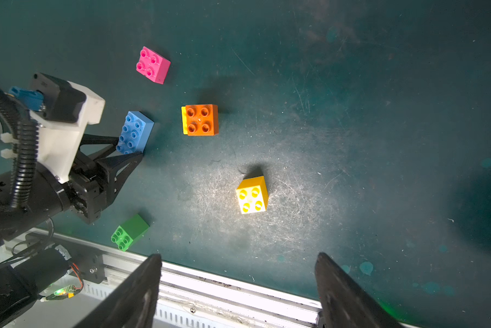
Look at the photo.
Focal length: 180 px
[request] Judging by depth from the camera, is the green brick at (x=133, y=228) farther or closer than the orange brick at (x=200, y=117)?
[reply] Farther
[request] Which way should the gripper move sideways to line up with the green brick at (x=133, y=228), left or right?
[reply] Left
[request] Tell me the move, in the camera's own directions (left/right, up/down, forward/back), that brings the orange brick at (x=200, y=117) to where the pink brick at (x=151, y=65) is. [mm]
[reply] Left by 74 mm, up by 76 mm and forward by 44 mm
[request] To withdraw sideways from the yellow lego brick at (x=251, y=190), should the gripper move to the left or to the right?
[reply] Left
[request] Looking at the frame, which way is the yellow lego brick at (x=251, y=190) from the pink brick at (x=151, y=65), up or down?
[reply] Down
